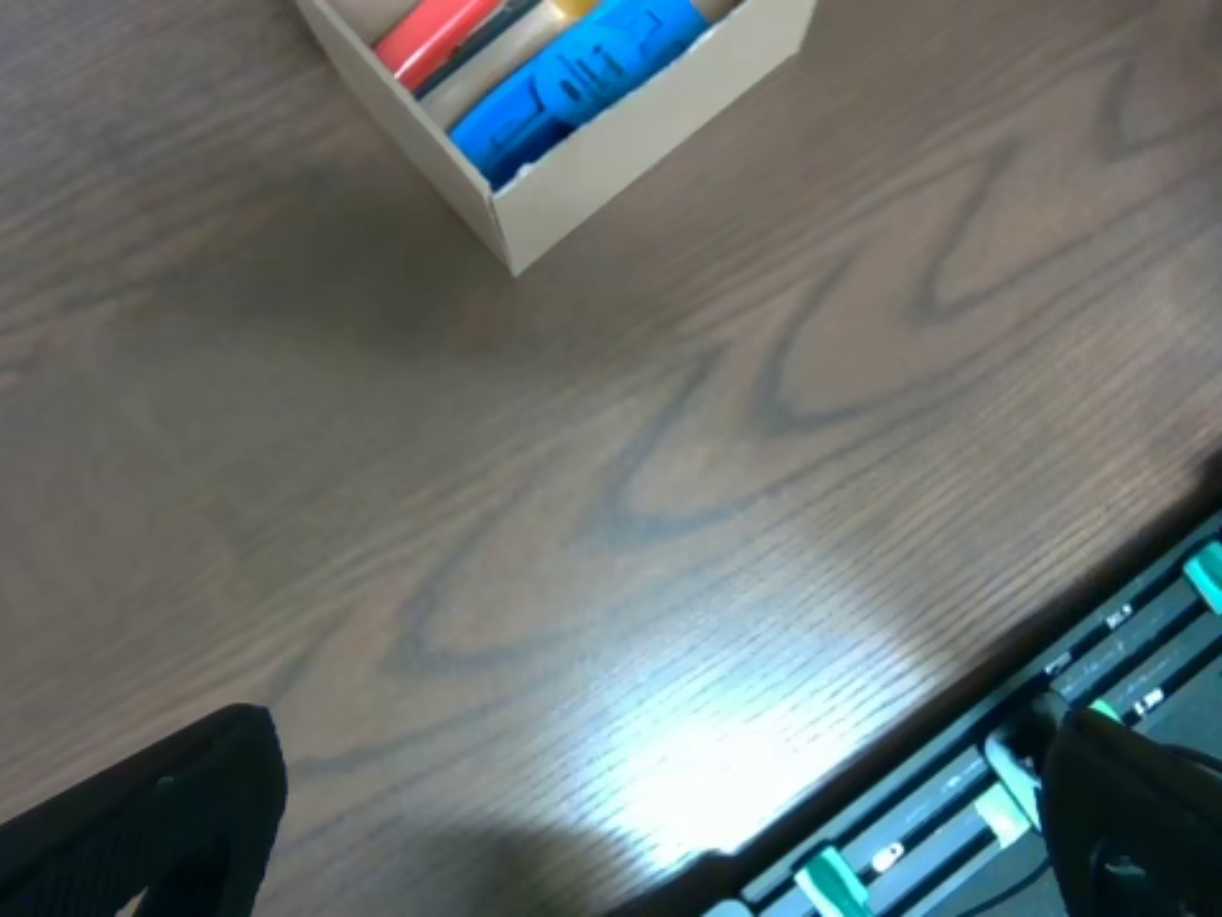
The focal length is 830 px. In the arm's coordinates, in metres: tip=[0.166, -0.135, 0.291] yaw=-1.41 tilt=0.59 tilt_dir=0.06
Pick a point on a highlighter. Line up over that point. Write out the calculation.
Highlighter: pixel (487, 136)
Going straight down, the gripper lands at: (607, 611)
Gap right in the image ≈ -0.062 m
Gap up in the image ≈ 0.223 m
Image right, in the arm's axes = (cos(yaw), sin(yaw)) = (cos(-1.41), sin(-1.41)) = (0.160, -0.987)
Image up, in the arm's axes = (-sin(yaw), cos(yaw)) = (0.987, 0.160)
Move = gap right × image right + gap up × image up = -0.062 × (0.160, -0.987) + 0.223 × (0.987, 0.160) = (0.210, 0.097) m
New position = tip + move = (0.166, -0.135) + (0.210, 0.097) = (0.376, -0.038) m
Length of the move = √(0.210² + 0.097²) = 0.231 m
Lined up already (within 0.02 m)? 0.231 ≥ 0.02, so no
